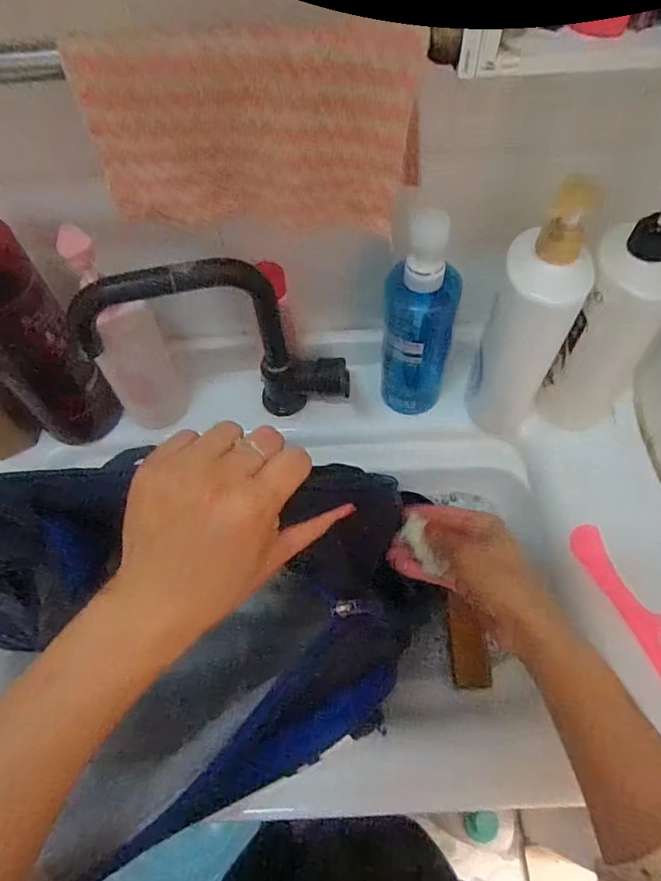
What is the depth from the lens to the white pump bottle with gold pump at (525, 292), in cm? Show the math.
Opposite edges: (577, 176), (500, 436)
Real size parallel to the image plane ~ 26.0 cm
Size in pixels = sqrt((577 - 500)**2 + (436 - 176)**2) = 271 px
Focal length ~ 520 px
Distance from the camera = focal length * real size / size in pixels = 520 * 26.0 / 271 = 49.9 cm
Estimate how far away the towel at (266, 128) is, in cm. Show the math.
Opposite edges: (73, 94), (420, 115)
Real size parallel to the image plane ~ 22.5 cm
Size in pixels = sqrt((420 - 73)**2 + (115 - 94)**2) = 348 px
Distance from the camera = focal length * real size / size in pixels = 520 * 22.5 / 348 = 33.6 cm
